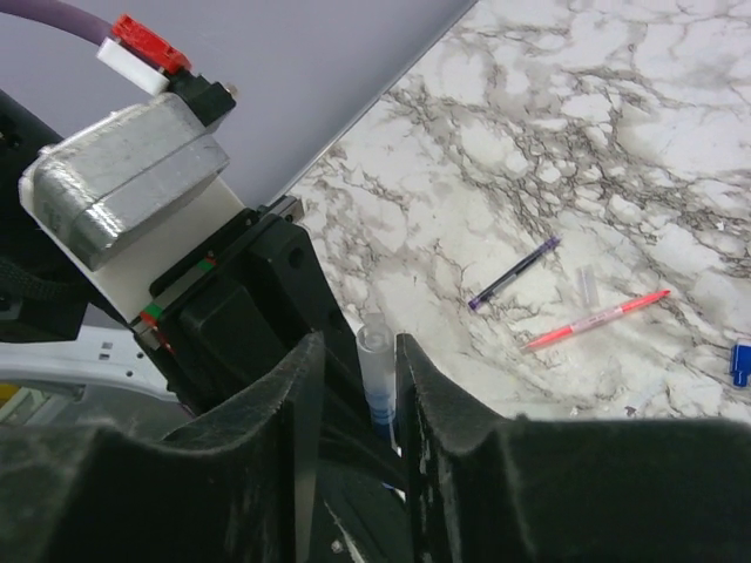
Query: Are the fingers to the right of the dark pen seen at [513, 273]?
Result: no
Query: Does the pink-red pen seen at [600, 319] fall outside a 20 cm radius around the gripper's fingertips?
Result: yes
